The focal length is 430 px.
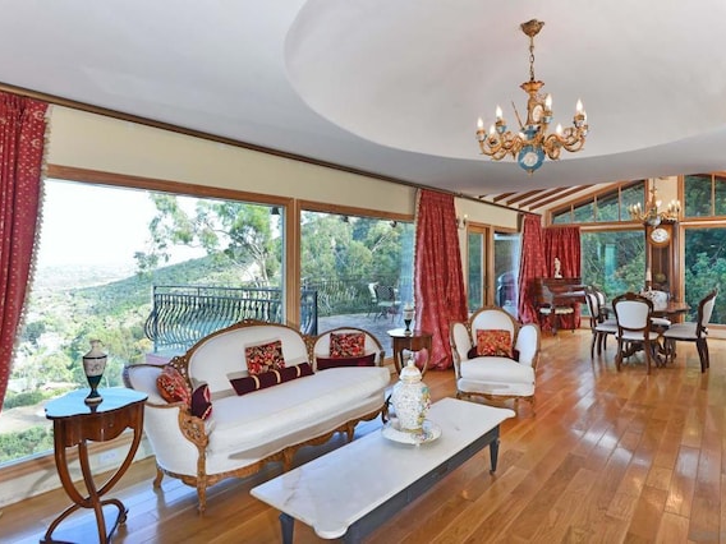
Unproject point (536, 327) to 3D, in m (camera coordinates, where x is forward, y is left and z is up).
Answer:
(4.46, -1.82, -0.58)

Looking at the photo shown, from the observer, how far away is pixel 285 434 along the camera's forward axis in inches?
119

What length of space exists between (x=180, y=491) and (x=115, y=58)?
2.67 m

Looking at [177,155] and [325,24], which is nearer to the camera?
[325,24]

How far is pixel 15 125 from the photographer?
2.77 meters

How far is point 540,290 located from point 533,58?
6528 mm

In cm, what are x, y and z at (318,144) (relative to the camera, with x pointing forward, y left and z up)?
(408, 41, 120)

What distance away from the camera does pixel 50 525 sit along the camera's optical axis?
8.10ft

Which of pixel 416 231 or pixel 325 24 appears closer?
pixel 325 24

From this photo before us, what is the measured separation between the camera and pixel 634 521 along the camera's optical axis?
240 centimetres

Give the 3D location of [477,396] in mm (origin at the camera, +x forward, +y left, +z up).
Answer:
(4627, -1244, -1350)

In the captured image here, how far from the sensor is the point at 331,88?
3196 mm

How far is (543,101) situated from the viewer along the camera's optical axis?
102 inches

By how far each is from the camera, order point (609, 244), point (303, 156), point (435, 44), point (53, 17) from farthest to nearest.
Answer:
point (609, 244) → point (303, 156) → point (435, 44) → point (53, 17)

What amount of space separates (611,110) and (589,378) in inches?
130

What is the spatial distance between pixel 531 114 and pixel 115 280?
10.7 ft

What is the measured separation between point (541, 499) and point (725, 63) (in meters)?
3.25

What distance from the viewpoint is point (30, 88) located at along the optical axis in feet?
9.21

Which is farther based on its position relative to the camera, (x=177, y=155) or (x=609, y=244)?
(x=609, y=244)

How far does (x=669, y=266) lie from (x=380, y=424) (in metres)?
7.61

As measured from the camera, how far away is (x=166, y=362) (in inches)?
138

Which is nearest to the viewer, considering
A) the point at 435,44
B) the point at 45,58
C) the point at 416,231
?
the point at 45,58

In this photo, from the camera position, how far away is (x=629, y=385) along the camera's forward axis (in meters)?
5.11
